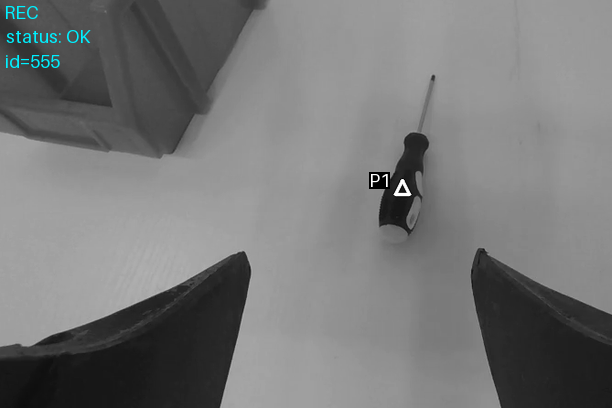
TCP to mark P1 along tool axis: 92 millimetres
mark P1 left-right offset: 27 millimetres to the right
